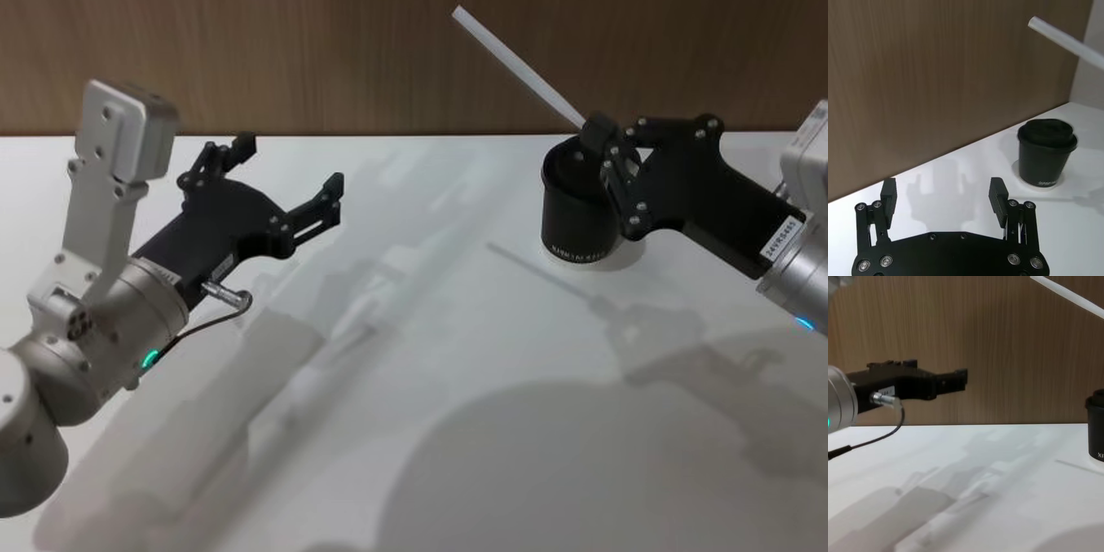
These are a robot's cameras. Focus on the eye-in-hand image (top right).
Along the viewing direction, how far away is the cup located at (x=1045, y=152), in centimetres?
33.4 cm or so.
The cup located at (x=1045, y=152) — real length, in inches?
It comes to about 4.4 in.
